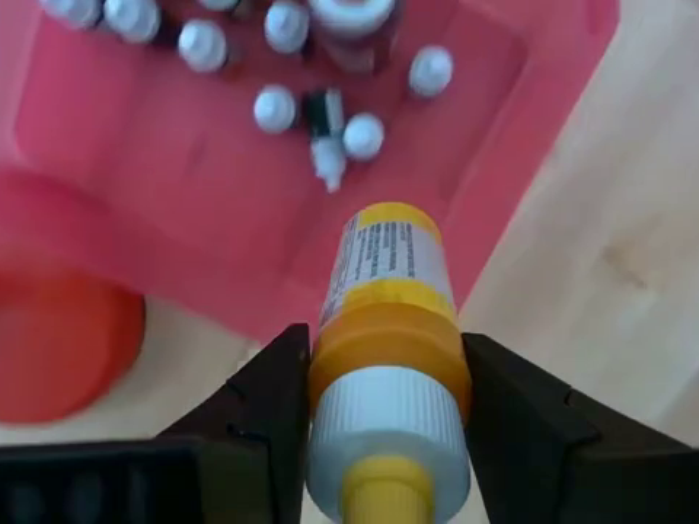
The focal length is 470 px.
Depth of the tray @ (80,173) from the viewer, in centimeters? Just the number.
25.8
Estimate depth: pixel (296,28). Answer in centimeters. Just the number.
20.5
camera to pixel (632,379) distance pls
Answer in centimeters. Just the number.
27.2
